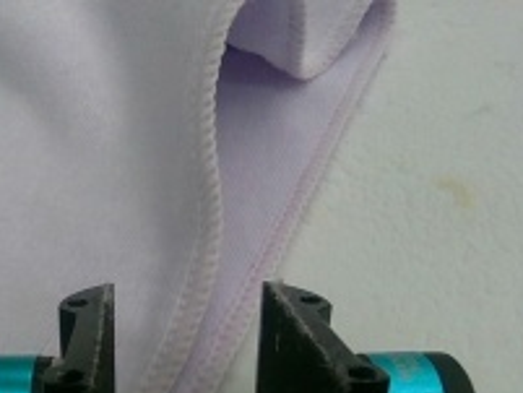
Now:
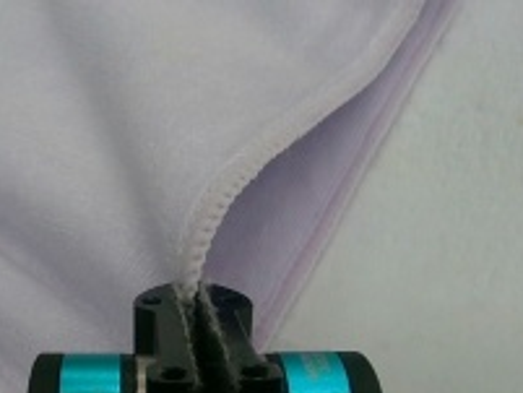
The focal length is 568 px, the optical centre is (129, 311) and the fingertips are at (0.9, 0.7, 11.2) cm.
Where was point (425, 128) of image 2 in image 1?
[352, 186]
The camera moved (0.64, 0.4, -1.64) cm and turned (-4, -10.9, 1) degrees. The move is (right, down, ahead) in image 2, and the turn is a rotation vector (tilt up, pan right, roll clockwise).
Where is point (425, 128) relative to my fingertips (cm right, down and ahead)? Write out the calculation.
Same point in image 1: (352, 186)
Lens distortion: small
With the camera's turn undone = (352, 186) rotated by (4, 10.9, -1) degrees = (492, 123)
Disparity in x = 492 - 425 = 67 px
Pixels from centre = 492 - 129 = 363 px
Depth = (focal length * move right - pixels from centre * move ahead) / disparity = (568 * 0.64 - 363 * (-1.64)) / 67 = (363.52 - (-595.32)) / 67 = 958.84 / 67 = 14.3 cm
Right of the camera = (x - centre x) * depth / focal length = (425 - 129) * 14.3 / 568 = 7.5 cm
Down from the camera = (y - centre y) * depth / focal length = (128 - 311) * 14.3 / 568 = -4.6 cm
Offset = (right, down, depth) - fingertips = (7.5, -4.6, 14.3) - (0.9, 0.7, 11.2) = (6.6, -5.3, 3.1) cm
Between the fingers? no
